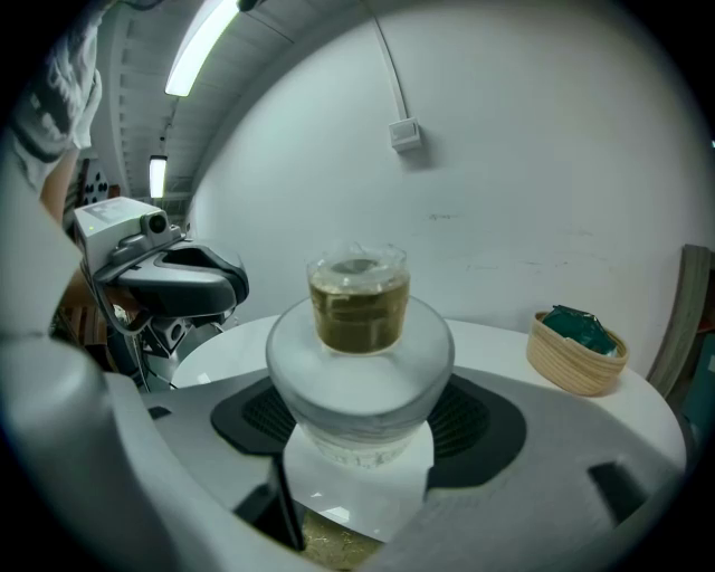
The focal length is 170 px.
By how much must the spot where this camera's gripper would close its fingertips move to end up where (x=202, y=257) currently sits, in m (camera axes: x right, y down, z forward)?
(-0.133, -0.074, 0.012)

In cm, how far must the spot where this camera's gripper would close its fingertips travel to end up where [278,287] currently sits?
98.6

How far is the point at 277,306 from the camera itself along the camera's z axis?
101.9cm

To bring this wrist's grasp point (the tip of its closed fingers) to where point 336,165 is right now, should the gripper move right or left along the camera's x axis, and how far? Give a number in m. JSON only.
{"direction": "left", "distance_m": 0.083}

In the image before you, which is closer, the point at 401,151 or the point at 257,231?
the point at 401,151

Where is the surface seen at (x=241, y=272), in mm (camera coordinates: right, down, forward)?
(-85, -6, 108)

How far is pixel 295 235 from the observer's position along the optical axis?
79.1 centimetres

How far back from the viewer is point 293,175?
0.724 m

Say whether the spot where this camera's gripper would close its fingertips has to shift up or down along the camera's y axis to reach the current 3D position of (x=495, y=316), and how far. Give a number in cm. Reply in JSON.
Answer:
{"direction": "down", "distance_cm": 5.9}

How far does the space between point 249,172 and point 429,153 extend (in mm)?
1167

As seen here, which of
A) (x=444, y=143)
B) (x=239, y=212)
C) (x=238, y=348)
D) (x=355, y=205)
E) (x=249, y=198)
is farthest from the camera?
(x=239, y=212)

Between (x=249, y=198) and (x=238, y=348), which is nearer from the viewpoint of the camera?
(x=238, y=348)

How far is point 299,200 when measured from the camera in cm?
73.2

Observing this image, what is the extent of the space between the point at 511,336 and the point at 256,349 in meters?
0.743

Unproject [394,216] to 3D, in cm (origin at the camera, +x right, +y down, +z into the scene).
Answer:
(11.8, -21.4, 53.1)

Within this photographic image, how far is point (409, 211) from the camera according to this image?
1.657 feet

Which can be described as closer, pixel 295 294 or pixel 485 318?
pixel 485 318

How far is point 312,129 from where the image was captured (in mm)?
610

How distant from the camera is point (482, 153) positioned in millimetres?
351

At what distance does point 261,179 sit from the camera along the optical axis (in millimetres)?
867

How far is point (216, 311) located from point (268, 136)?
48.08 inches

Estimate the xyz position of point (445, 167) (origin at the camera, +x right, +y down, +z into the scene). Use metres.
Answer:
(0.257, -0.340, 0.416)

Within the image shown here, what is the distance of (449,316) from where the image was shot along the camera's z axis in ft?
1.665

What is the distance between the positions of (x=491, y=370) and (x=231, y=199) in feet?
5.990

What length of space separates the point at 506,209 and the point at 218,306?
611 millimetres

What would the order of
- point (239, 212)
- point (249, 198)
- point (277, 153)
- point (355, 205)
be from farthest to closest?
1. point (239, 212)
2. point (249, 198)
3. point (277, 153)
4. point (355, 205)

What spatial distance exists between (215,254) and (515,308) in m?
0.662
